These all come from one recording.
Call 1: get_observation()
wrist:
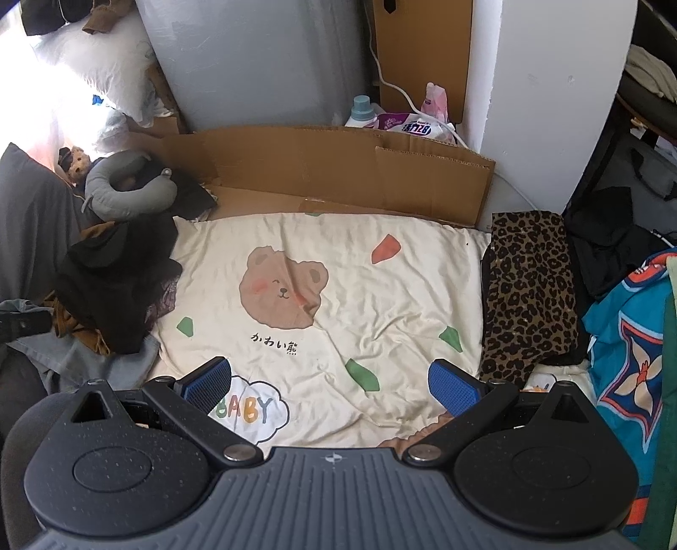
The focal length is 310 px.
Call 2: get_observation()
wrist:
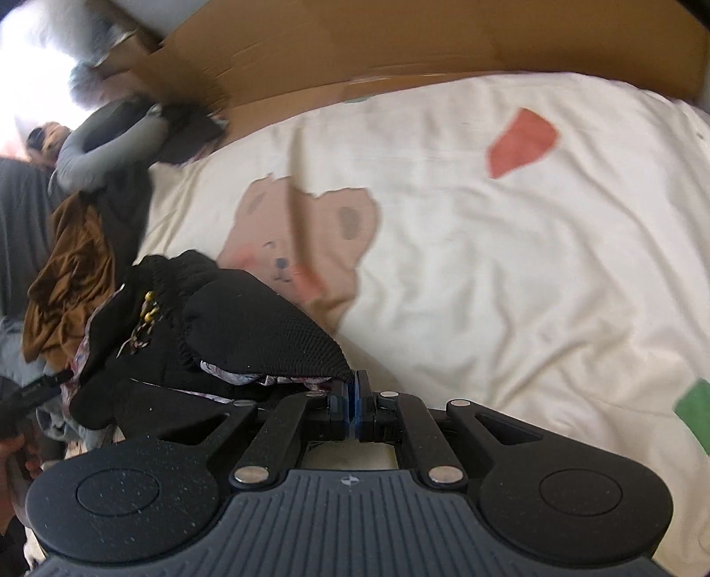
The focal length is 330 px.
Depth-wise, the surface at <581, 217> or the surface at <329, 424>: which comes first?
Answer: surface at <329, 424>
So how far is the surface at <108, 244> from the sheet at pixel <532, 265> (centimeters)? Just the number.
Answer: 62.1
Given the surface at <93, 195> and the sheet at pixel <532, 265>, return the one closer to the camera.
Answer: sheet at pixel <532, 265>
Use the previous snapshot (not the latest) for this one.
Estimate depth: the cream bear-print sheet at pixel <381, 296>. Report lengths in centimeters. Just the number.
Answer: 62.4
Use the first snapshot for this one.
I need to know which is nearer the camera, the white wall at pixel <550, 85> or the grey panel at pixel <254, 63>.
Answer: white wall
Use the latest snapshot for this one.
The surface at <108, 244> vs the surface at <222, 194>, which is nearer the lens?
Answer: surface at <222, 194>
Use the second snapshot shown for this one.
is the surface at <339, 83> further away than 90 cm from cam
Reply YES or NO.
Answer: NO
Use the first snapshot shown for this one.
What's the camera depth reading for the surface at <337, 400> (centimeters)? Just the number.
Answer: 52.4
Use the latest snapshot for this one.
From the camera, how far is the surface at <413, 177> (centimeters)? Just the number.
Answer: 25.8
